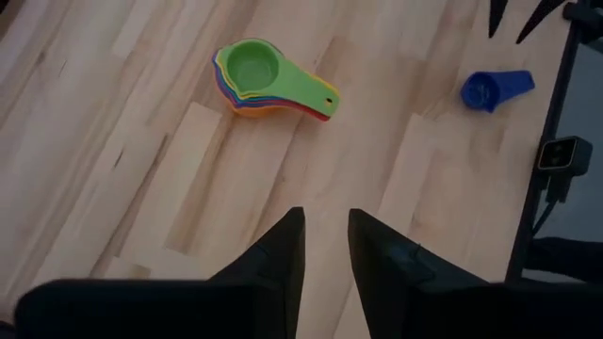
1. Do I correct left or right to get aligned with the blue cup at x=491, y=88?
Looks like right.
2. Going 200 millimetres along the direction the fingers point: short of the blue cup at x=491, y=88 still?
yes
